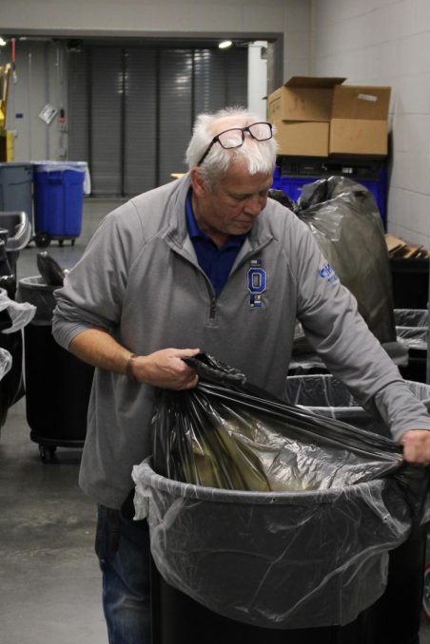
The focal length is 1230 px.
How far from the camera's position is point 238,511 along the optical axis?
2.21 meters

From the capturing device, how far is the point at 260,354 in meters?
2.54

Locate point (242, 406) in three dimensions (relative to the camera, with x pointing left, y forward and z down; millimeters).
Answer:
(-52, 2338, 160)

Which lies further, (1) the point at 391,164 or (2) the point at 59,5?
(2) the point at 59,5

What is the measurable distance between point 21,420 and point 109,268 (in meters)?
4.18

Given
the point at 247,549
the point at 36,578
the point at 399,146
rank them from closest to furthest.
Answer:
the point at 247,549 → the point at 36,578 → the point at 399,146

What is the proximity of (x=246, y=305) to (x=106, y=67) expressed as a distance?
19361 millimetres

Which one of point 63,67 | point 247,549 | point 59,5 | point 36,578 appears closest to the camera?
point 247,549

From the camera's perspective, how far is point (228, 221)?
2.43 meters

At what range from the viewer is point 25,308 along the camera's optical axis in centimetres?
509

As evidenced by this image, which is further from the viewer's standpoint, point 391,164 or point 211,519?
point 391,164

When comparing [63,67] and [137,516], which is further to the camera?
[63,67]

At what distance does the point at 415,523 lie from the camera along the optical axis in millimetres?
2338

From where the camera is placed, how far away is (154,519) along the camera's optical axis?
2326 millimetres

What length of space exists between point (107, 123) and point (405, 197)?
46.6 feet

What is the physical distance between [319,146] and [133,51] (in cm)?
1386

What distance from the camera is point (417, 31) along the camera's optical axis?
7.36 m

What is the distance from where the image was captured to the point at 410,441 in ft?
7.56

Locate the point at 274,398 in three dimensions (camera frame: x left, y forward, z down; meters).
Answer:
(-0.12, 2.44, 0.15)

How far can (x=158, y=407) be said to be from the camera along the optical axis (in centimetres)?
242

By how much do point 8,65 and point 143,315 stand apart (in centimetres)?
1457

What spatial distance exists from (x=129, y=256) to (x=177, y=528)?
56cm

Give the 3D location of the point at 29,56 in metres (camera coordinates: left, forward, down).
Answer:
(2.92, 19.39, -4.17)
